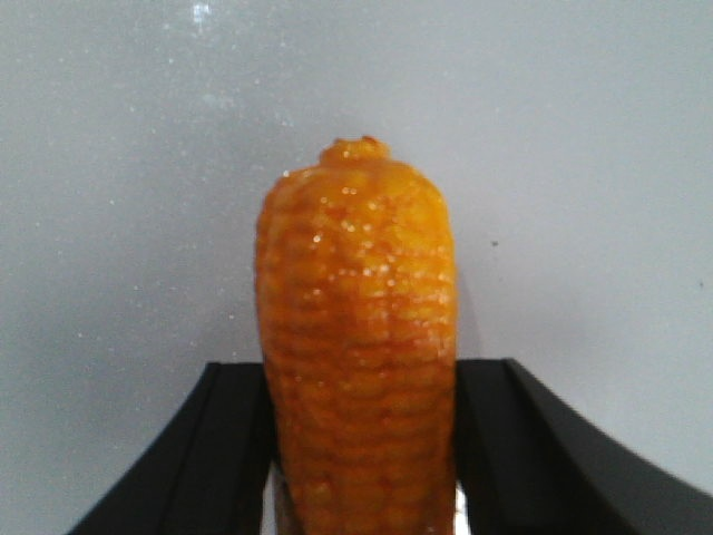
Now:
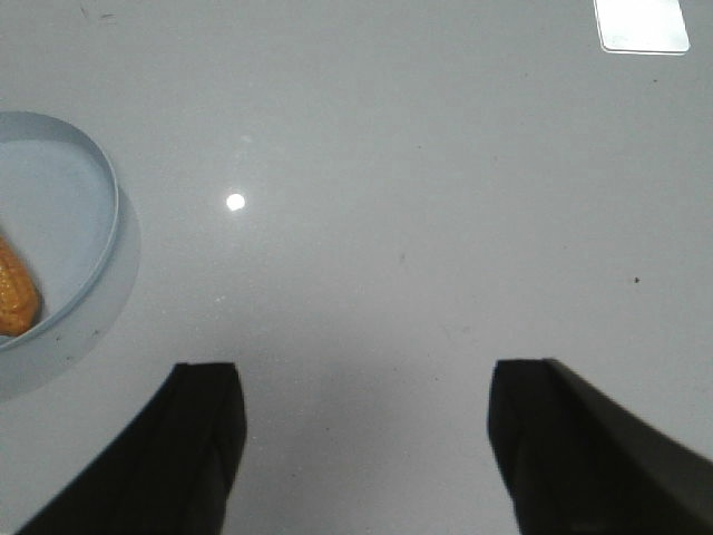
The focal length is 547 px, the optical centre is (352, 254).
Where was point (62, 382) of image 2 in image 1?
out of view
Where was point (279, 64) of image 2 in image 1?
out of view
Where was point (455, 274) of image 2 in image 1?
out of view
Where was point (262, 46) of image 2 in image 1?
out of view
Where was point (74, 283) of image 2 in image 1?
out of view
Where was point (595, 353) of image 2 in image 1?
out of view
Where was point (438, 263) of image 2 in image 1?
out of view
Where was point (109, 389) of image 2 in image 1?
out of view
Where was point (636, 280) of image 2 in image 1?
out of view
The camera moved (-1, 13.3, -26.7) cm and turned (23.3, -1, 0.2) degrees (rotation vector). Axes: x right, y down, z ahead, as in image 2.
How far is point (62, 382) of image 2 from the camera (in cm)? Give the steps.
Match in image 1: out of view, so can't triangulate
Estimated depth ≈ 33.3 cm
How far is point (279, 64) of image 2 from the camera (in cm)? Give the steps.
Match in image 1: out of view, so can't triangulate
Estimated depth ≈ 44.0 cm
